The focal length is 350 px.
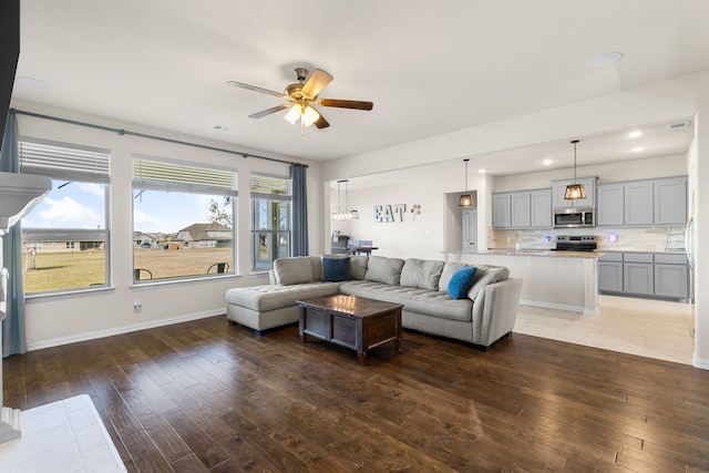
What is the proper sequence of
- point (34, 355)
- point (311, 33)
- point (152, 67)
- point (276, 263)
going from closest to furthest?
point (311, 33), point (152, 67), point (34, 355), point (276, 263)

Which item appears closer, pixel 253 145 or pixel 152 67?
pixel 152 67

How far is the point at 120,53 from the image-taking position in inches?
112

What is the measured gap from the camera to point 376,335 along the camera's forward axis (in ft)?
11.8

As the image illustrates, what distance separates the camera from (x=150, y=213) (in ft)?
16.1

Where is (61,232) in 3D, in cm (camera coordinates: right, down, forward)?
(-345, -5, 413)

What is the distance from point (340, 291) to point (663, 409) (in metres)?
3.76

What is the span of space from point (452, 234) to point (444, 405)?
7213 mm

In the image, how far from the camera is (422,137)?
5.31 metres

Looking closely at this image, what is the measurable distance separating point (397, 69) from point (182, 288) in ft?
13.6

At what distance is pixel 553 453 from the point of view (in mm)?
2064

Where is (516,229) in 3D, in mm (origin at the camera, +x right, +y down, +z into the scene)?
(3838, -157, 8297)

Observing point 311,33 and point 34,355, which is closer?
point 311,33

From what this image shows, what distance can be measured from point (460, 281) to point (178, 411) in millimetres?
3074

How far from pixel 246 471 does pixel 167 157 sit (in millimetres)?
4341

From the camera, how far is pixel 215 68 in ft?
10.2

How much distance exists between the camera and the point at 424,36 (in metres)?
2.63

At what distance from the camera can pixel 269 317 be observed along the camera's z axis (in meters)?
4.45

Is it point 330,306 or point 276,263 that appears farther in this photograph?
point 276,263

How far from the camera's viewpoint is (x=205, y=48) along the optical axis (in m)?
2.77

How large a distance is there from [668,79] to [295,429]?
453 cm

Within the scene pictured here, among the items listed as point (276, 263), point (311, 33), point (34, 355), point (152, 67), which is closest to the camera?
point (311, 33)

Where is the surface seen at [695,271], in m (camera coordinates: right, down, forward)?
(3.32, 0.35, 3.42)
